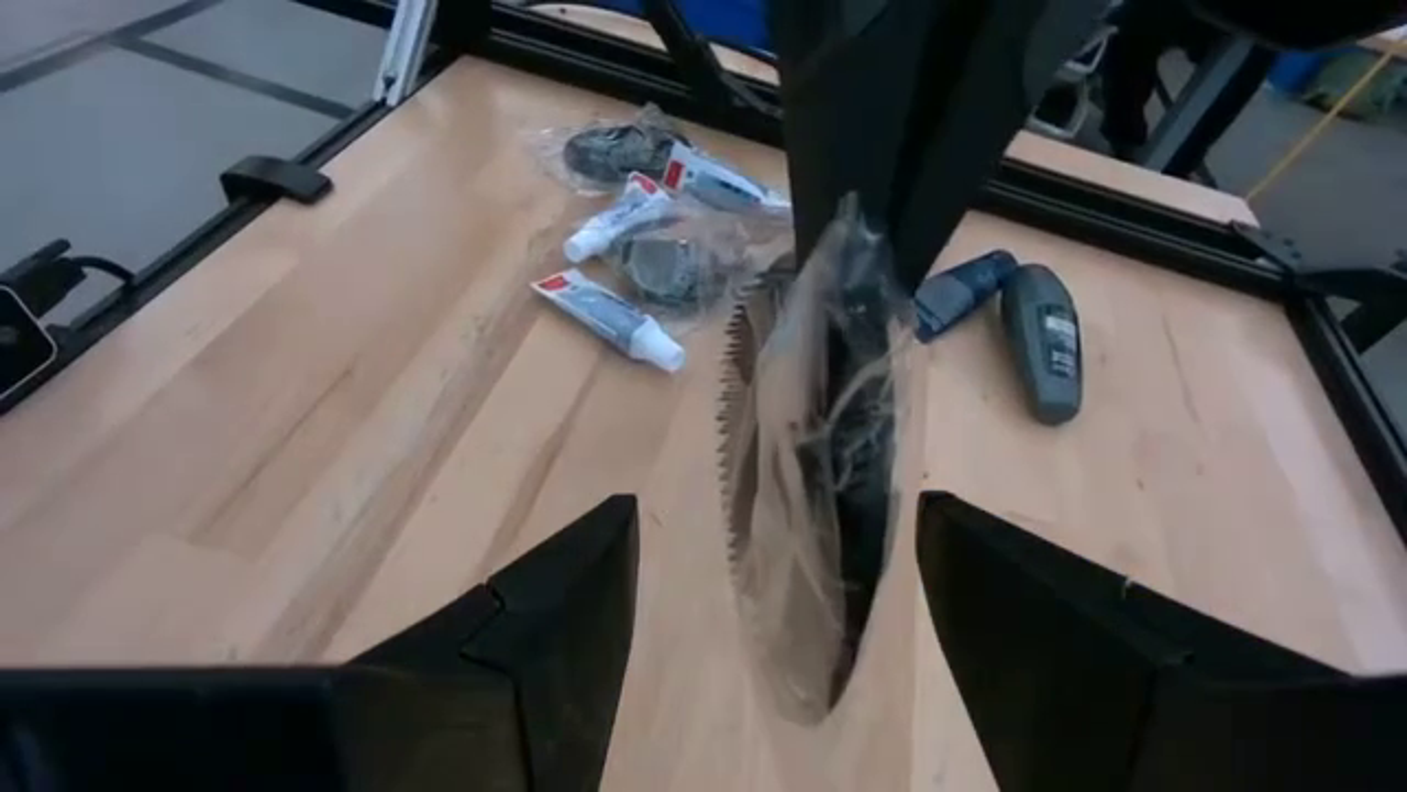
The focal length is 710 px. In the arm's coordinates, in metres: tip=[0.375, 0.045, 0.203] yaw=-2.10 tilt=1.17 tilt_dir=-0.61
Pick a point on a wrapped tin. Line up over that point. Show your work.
Wrapped tin: pixel (812, 476)
Going straight down, the gripper lands at: (776, 520)
Error right in the picture ≈ 0.000 m
Error up in the picture ≈ -0.004 m
Picture right, in the arm's axes = (cos(yaw), sin(yaw)) = (cos(-2.10), sin(-2.10)) = (-0.505, -0.863)
Picture up, in the arm's axes = (-sin(yaw), cos(yaw)) = (0.863, -0.505)
Move = error right · picture right + error up · picture up = 0.000 · (-0.505, -0.863) + (-0.004) · (0.863, -0.505) = (-0.003, 0.002) m
Target = tip + move = (0.375, 0.045) + (-0.003, 0.002) = (0.372, 0.047) m
Length of the move = √((-0.003)² + 0.002²) = 0.004 m
Lined up before the move (within 0.02 m)? 0.004 < 0.02, so yes
